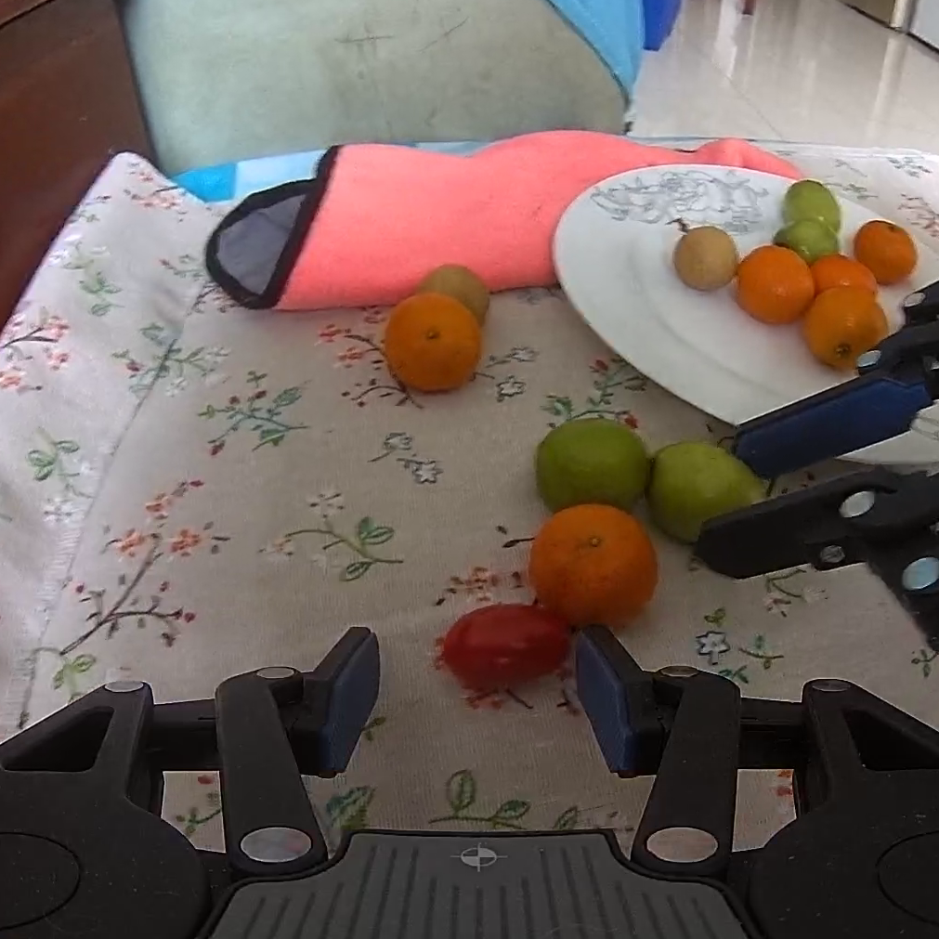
If a laser pointer held at the orange at (591, 569) put its dot on the pink mitt, in which direction across the image was it shining, left or right? -> Left
Someone says the pink mitt is nearer to the camera than the red cherry tomato at (498, 645). Are they right? -> No
Which image direction, left or right, takes a centred tool toward the white plate at (740, 368)? -> Right
Does the part of the white plate at (740, 368) lie within pixel columns width / 2 to width? -> Yes
A robot ignoring depth compares the image sizes of the orange at (591, 569) and the pink mitt. Would it overestimate or underestimate the true size of the pink mitt relative to the orange at (591, 569)? -> Underestimate
If the photo were cut along a vertical line running between the orange at (591, 569) and the pink mitt, which piece would hold the pink mitt, the left or right one? -> Left
